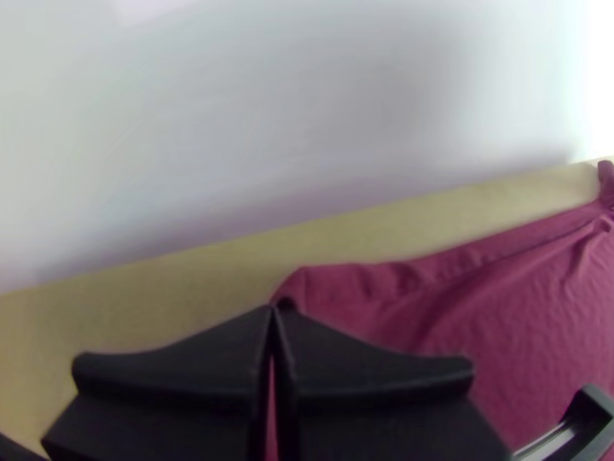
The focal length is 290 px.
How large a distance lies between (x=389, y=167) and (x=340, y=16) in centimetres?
20.4

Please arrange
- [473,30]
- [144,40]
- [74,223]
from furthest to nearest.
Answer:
[74,223], [473,30], [144,40]

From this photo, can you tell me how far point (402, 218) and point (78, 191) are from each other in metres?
0.355

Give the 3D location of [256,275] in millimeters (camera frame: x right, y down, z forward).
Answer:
(-37, 33, 209)

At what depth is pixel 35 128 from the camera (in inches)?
7.86

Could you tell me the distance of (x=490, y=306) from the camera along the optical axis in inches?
6.91

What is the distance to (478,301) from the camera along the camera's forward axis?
17.8cm

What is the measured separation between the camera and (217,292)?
0.661 ft

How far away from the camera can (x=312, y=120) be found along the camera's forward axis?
0.305 meters

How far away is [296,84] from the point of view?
0.889 feet

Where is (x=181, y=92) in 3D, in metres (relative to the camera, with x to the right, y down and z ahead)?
(-0.117, -0.135, 0.243)

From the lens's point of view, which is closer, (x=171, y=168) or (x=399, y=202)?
(x=399, y=202)

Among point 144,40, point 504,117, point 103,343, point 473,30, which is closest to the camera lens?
point 103,343

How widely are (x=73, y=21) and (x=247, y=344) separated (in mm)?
303

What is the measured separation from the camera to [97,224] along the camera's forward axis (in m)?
0.310

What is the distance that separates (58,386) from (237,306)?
165 mm

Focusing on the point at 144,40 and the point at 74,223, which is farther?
the point at 74,223

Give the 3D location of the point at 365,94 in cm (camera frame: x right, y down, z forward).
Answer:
(6.8, -14.9, 29.6)

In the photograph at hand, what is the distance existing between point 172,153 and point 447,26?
348mm

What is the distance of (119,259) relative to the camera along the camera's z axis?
0.359m

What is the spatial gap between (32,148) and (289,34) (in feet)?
1.005

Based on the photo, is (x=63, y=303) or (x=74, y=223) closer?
(x=63, y=303)

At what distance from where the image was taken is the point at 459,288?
189 mm
